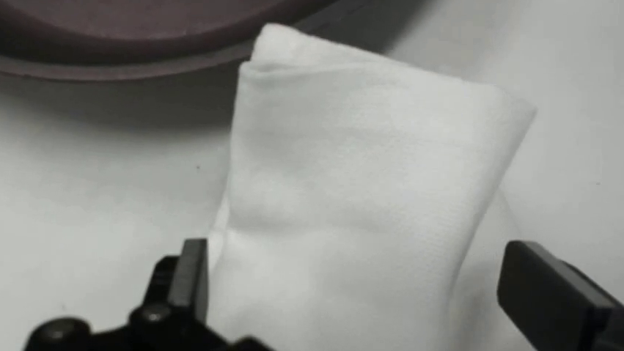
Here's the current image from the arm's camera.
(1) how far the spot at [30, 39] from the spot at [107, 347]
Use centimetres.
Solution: ~18.7 centimetres
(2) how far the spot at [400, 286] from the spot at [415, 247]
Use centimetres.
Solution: ~1.2 centimetres
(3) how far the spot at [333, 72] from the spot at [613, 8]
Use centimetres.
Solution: ~16.0 centimetres
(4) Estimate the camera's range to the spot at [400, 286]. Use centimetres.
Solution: ~16.1 centimetres
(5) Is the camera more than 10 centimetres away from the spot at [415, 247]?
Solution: yes
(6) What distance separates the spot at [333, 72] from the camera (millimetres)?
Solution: ~164 millimetres
